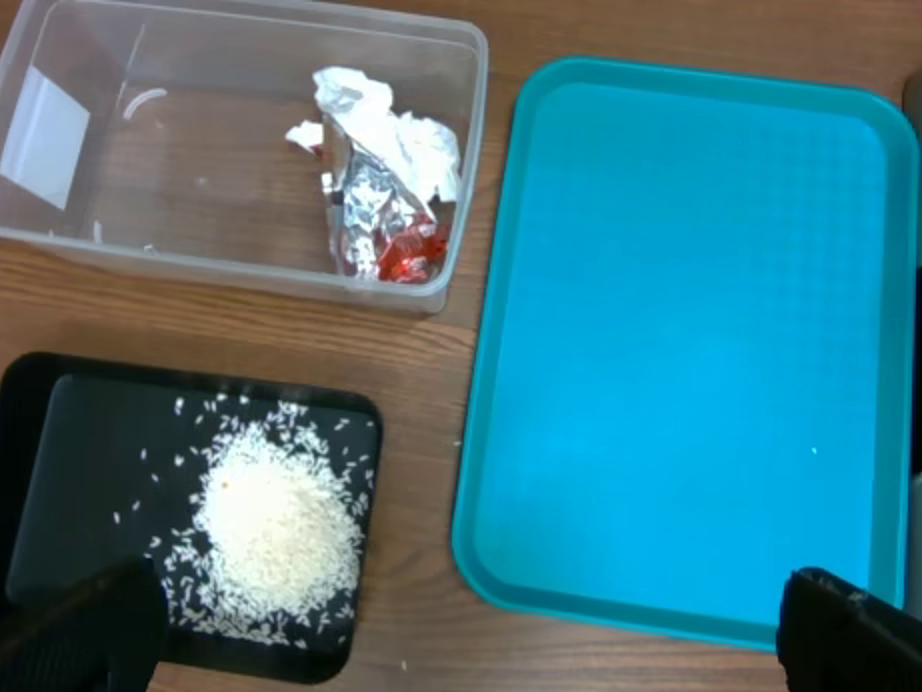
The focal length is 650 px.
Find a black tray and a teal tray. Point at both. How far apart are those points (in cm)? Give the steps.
Black tray: pixel (83, 411), depth ≈ 47.8 cm
Teal tray: pixel (683, 469), depth ≈ 45.8 cm
Offset across the image ≈ 43.9 cm
Depth offset = 47.8 - 45.8 = 2.0 cm
Straight-line distance = √(offset across the image² + depth offset²) = √(43.9² + 2.0²) = 43.9 cm
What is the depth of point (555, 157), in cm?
50.1
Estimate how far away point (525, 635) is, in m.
0.446
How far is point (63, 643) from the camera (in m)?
0.072
